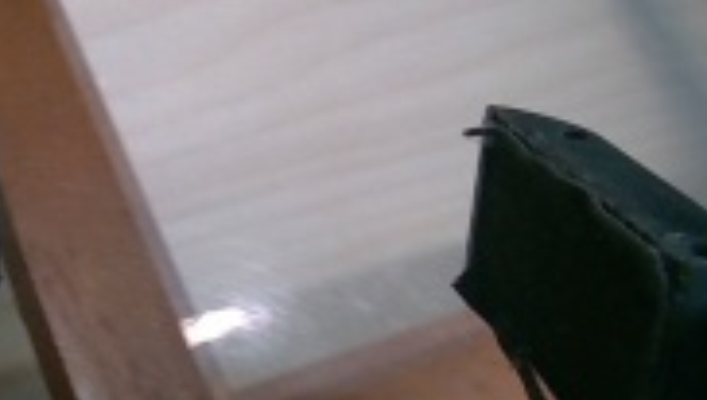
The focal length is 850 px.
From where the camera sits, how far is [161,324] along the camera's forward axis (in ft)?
0.350

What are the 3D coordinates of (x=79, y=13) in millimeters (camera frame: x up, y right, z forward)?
(38, -56, 165)

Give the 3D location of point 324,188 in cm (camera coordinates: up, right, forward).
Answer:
(0.3, -0.7, 19.0)

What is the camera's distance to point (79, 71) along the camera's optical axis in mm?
121

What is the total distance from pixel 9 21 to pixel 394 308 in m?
0.105

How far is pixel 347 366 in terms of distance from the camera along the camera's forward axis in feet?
0.400

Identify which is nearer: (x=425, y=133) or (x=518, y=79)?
(x=425, y=133)

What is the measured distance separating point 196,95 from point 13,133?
2.77 inches

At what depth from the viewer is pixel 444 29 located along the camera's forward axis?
0.238 m

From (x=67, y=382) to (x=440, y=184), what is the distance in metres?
0.130

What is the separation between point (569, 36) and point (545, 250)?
199 millimetres

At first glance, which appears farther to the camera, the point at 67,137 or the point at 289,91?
the point at 289,91

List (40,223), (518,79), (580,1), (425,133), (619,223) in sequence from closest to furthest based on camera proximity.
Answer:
(619,223) < (40,223) < (425,133) < (518,79) < (580,1)

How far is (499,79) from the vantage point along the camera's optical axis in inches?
9.61

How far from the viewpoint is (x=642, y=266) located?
77 millimetres

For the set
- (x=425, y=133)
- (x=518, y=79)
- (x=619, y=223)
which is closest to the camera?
(x=619, y=223)

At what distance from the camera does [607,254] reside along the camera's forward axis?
0.265 feet

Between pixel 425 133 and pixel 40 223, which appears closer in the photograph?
pixel 40 223

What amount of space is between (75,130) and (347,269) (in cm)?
8.4

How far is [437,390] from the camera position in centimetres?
12.6

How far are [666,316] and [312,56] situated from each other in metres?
0.139

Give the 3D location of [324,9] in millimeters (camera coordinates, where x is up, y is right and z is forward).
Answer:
(47, -7, 211)

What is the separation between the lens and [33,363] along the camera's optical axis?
135 millimetres
